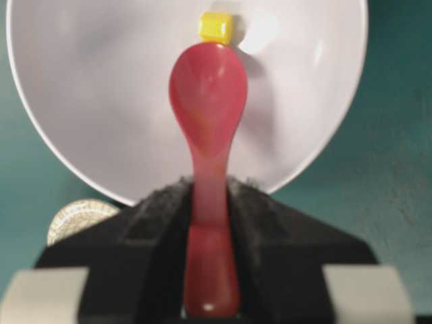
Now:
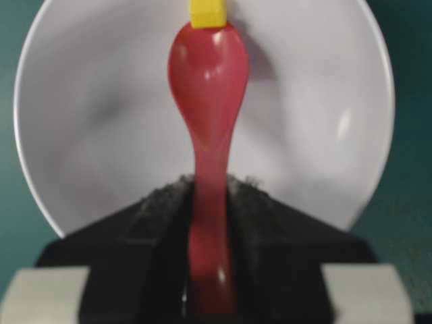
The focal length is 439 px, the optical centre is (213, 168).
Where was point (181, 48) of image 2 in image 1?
moved
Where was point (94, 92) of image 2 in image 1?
[87, 20]
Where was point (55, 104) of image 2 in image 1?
[50, 33]
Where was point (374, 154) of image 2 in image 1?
[352, 73]
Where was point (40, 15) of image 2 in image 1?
out of view
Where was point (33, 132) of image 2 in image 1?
[31, 61]
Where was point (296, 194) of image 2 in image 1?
[283, 113]
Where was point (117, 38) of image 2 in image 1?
out of view
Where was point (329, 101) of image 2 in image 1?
[313, 22]
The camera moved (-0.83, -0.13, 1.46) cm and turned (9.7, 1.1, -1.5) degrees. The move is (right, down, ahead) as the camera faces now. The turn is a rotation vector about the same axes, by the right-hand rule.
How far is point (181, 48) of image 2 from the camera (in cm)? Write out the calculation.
Match in image 1: it moved, so can't triangulate
Depth by eye ≈ 17.8 cm
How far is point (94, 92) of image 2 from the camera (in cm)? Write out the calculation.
Match in image 1: (87, 20)
Lens distortion: small
Without the rotation = (87, 20) rotated by (-9.7, -1.1, 1.5) degrees = (86, 95)
Shift in x = 86 − 94 = -8 px, too small to triangulate
Depth by eye ≈ 21.4 cm
